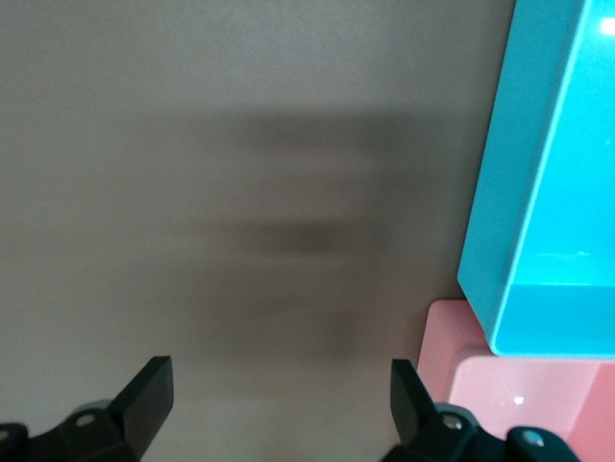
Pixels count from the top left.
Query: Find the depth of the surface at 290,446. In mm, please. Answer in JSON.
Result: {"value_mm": 484}
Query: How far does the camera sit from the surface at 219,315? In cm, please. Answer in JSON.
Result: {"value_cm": 39.9}
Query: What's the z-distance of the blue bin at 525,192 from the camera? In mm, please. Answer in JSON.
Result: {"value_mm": 263}
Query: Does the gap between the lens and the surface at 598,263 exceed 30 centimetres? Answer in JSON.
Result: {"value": true}
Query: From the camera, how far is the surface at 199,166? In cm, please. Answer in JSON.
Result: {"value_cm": 33.4}
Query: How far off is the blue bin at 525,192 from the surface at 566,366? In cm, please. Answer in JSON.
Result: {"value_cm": 30.0}
